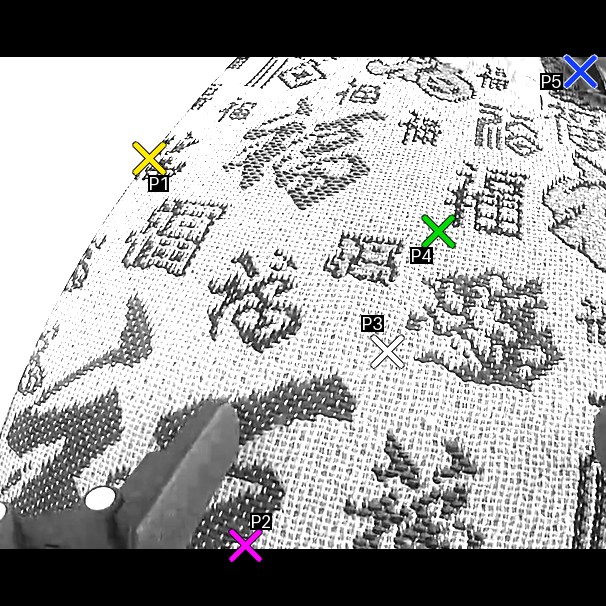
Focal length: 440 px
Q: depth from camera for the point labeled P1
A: Looking through the camera, the point labeled P1 is about 19.1 cm away.
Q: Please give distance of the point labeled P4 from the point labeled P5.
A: Measured in 3D, the distance from the point labeled P4 to the point labeled P5 is 14.1 cm.
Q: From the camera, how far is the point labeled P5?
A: The camera sees the point labeled P5 at a depth of 17.6 cm.
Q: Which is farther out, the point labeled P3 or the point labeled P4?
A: Of the point labeled P3 and the point labeled P4, the more remote from the camera is the point labeled P4.
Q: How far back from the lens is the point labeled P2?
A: The point labeled P2 lies at roughly 10.2 cm from the camera.
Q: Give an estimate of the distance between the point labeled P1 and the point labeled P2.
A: The 3D distance between the point labeled P1 and the point labeled P2 comes to 16.5 cm.
